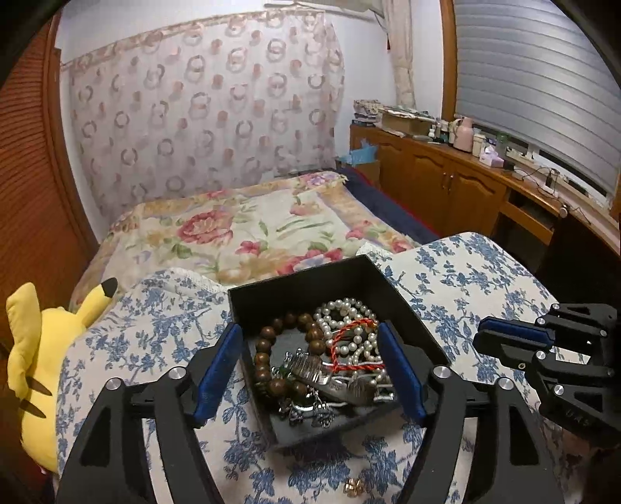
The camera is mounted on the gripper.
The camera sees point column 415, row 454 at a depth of 126 millimeters.
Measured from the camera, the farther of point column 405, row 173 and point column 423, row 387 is point column 405, row 173.
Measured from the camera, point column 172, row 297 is 514 millimeters away.
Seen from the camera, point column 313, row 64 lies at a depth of 1455 millimeters.
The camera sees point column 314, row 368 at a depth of 165 millimeters.
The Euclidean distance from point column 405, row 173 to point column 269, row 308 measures 1658 millimeters.
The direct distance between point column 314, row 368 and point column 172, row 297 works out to 488 millimeters.
